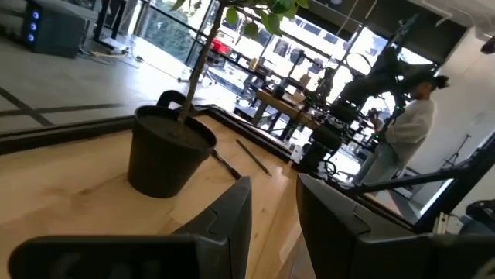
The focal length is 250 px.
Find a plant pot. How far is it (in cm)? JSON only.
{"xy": [171, 150], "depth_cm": 31.3}
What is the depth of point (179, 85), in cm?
430.8
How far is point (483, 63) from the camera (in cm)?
359.8
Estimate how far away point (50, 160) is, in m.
0.322
